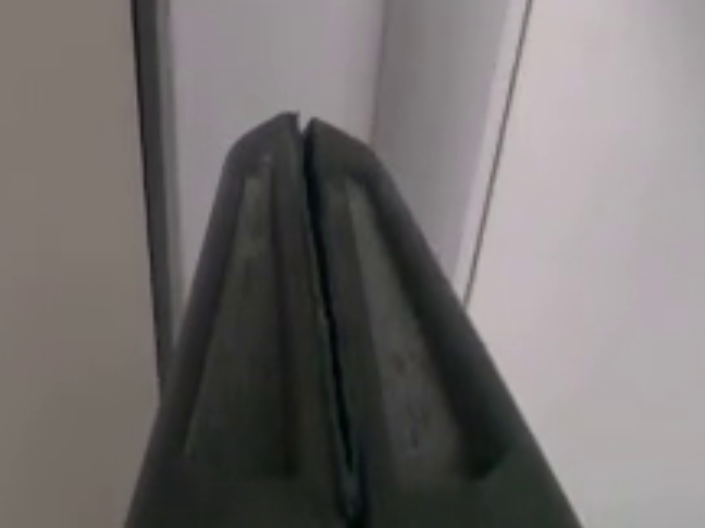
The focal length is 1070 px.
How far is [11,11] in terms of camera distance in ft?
1.63

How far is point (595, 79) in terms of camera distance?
0.58 metres

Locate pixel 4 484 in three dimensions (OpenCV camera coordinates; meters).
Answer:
(-0.257, 0.161, 0.780)

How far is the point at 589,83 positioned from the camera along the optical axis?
0.58 meters

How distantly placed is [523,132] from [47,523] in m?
0.48

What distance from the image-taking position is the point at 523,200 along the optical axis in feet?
2.09

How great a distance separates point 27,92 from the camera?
0.53 meters

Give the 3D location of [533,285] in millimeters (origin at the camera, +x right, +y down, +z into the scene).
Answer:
(107, 12, 692)

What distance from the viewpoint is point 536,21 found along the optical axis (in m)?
0.55

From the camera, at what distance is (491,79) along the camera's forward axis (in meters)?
0.57

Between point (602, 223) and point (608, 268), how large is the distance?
0.04 m

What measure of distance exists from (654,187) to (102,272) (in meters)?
0.32

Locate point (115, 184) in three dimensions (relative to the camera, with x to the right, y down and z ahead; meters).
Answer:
(-0.131, -0.044, 0.581)

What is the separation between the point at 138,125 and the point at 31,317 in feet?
0.55

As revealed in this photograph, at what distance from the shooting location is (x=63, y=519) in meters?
0.82

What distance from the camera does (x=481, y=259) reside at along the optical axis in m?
0.67
